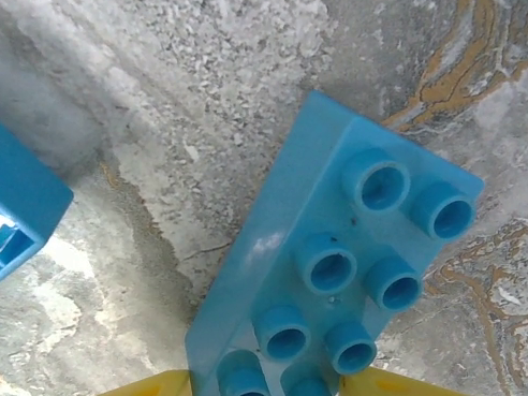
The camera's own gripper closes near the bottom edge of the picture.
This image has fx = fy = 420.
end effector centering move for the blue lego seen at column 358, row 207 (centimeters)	right: 1, up: 5
